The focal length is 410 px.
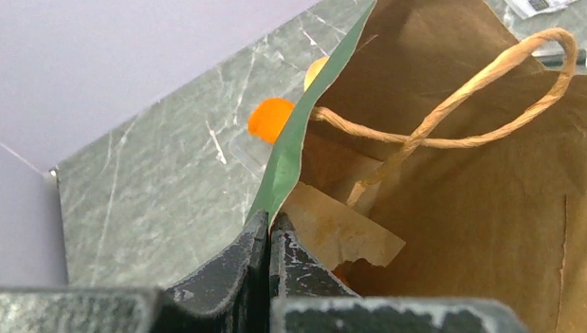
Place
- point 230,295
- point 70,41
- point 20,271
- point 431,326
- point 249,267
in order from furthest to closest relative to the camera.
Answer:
1. point 70,41
2. point 20,271
3. point 249,267
4. point 230,295
5. point 431,326

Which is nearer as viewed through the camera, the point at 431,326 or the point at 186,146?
the point at 431,326

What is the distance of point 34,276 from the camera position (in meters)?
0.562

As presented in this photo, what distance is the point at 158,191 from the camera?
61.9cm

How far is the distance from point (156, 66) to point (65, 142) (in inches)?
8.58

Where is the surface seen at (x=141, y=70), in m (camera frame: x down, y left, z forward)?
(-0.165, 0.262, 0.703)

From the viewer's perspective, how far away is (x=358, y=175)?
0.180 metres

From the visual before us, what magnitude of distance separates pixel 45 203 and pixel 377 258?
68.7 cm

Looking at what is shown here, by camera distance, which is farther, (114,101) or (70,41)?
(114,101)

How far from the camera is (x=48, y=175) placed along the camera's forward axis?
745 mm

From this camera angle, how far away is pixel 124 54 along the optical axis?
0.674 meters

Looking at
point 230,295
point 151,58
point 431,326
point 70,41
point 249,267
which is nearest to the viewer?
point 431,326

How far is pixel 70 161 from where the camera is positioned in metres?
0.730

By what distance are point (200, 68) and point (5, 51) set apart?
29.8 centimetres

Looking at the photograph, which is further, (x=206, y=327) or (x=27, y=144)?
(x=27, y=144)

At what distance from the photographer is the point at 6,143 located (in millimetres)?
684

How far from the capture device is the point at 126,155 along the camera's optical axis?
691mm

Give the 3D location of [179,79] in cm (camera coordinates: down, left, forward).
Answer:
(-15.8, 20.7, 74.3)

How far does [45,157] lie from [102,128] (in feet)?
0.376

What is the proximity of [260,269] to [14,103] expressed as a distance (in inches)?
28.19

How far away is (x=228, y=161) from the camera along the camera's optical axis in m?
0.606

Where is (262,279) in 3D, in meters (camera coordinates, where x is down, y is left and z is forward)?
(0.028, 0.008, 0.101)

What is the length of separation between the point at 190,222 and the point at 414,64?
461 millimetres
